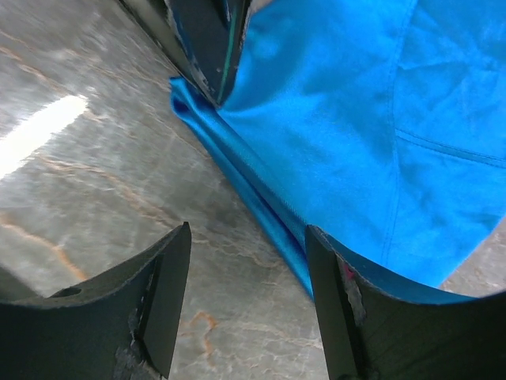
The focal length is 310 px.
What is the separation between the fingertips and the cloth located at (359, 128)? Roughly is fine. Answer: 11 cm.
